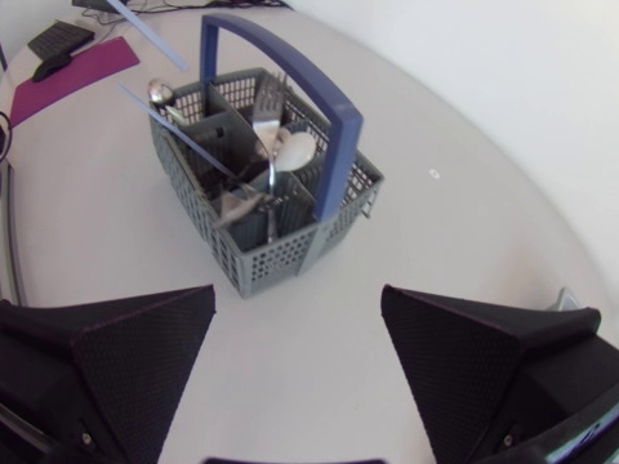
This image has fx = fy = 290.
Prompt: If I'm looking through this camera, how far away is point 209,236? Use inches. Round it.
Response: 11 inches

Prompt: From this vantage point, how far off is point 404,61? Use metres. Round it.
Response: 0.65 metres

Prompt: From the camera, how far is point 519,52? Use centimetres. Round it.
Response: 41 centimetres

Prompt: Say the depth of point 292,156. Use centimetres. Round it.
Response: 23 centimetres

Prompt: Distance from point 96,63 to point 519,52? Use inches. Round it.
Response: 38 inches

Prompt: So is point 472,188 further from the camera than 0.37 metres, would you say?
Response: yep

